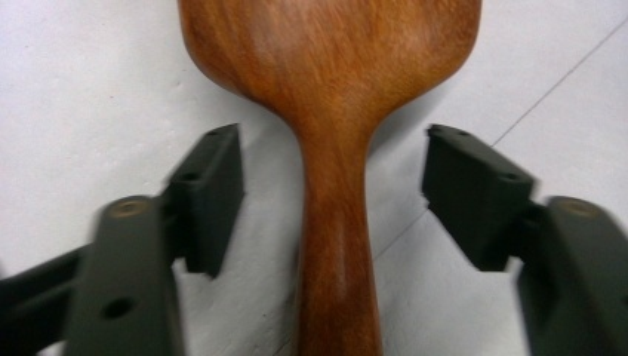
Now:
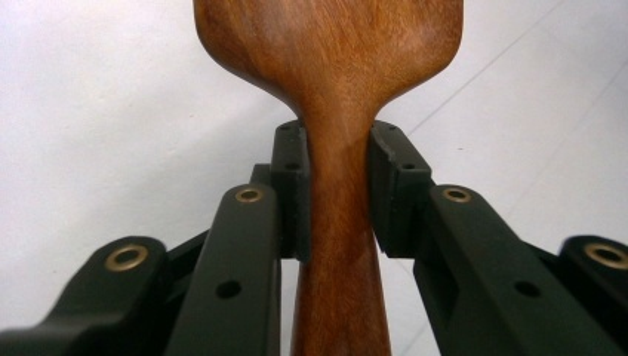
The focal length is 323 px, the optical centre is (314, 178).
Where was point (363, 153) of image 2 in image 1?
moved
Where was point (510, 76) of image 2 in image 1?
out of view
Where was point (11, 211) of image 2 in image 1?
out of view
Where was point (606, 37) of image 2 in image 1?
out of view
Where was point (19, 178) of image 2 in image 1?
out of view
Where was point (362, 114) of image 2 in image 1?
moved
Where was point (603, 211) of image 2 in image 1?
out of view
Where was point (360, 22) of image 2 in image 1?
moved
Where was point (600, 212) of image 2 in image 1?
out of view
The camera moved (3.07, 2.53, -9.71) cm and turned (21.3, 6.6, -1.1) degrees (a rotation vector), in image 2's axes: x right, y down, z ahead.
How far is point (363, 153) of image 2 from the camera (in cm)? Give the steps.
Same point in image 1: it moved, so can't triangulate
Estimated depth ~ 9.8 cm
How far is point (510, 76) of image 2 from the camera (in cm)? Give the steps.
Same point in image 1: out of view, so can't triangulate
Estimated depth ~ 29.4 cm
